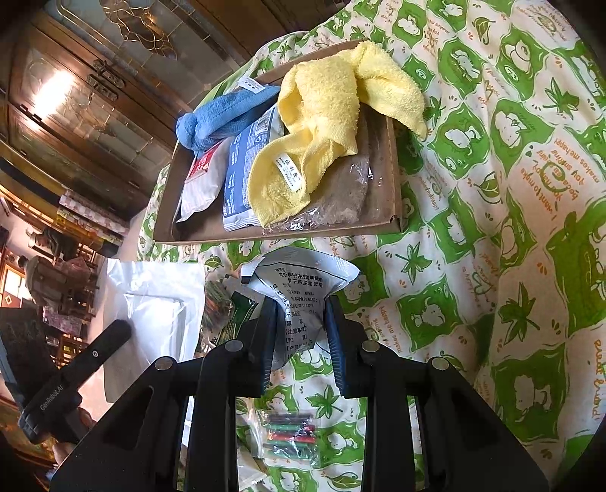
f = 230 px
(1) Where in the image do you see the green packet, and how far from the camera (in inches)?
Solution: (231, 322), 8 in
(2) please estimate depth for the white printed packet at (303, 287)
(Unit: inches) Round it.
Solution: The depth is 4 in.
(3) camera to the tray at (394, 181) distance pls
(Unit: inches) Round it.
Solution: I'd say 5 in.
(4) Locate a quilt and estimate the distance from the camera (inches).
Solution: (492, 265), 4 in
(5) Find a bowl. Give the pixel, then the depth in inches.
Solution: I can't answer that: there isn't a bowl in the photo.
